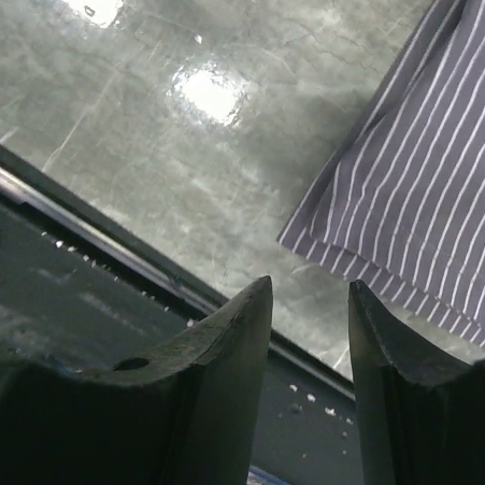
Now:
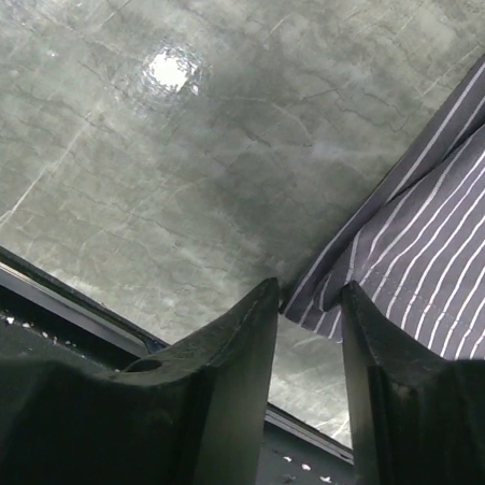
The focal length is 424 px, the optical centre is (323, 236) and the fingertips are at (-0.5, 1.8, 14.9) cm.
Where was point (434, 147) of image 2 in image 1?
[397, 82]
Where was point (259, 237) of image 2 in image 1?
[257, 167]
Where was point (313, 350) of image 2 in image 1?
[310, 276]
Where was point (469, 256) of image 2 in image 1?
[442, 186]
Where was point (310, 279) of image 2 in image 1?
[302, 209]
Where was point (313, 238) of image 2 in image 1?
[302, 167]
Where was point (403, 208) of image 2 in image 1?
[374, 137]
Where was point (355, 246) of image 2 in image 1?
[337, 175]
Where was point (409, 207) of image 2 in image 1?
[379, 136]
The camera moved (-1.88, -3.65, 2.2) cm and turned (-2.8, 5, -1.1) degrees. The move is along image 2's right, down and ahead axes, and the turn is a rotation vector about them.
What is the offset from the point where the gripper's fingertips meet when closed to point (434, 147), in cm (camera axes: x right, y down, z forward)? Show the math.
Match in image 1: (397, 82)
Lens distortion: small
Without the rotation = (397, 82) rotated by (2.8, -5, 1.1) degrees = (364, 61)
Shift in y = 61 - 147 = -86 px
Pixels from centre = 61 - 236 = -175 px
Depth = (focal length · move down - pixels from centre · move ahead) / shift = (424 · (-3.65) - (-175) · 2.2) / (-86) = (-1547.6 - (-385)) / (-86) = -1162.6 / (-86) = 13.5 cm
Right of the camera = (x - centre x) · depth / focal length = (434 - 323) · 13.5 / 424 = 3.5 cm
Down from the camera = (y - centre y) · depth / focal length = (147 - 236) · 13.5 / 424 = -2.8 cm
Offset = (right, down, depth) - fingertips = (3.5, -2.8, 13.5) - (-0.5, 1.8, 14.9) = (4.0, -4.6, -1.4) cm
Between the fingers? no
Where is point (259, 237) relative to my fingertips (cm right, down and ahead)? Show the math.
Match in image 1: (257, 167)
Lens distortion: small
Without the rotation = (257, 167) rotated by (2.8, -5, 1.1) degrees = (219, 142)
Shift in y = 142 - 237 = -95 px
Pixels from centre = 142 - 236 = -94 px
Depth = (focal length · move down - pixels from centre · move ahead) / shift = (424 · (-3.65) - (-94) · 2.2) / (-95) = (-1547.6 - (-206.8)) / (-95) = -1340.8 / (-95) = 14.1 cm
Right of the camera = (x - centre x) · depth / focal length = (259 - 323) · 14.1 / 424 = -2.1 cm
Down from the camera = (y - centre y) · depth / focal length = (237 - 236) · 14.1 / 424 = 0.0 cm
Offset = (right, down, depth) - fingertips = (-2.1, 0.0, 14.1) - (-0.5, 1.8, 14.9) = (-1.6, -1.8, -0.8) cm
Between the fingers? no
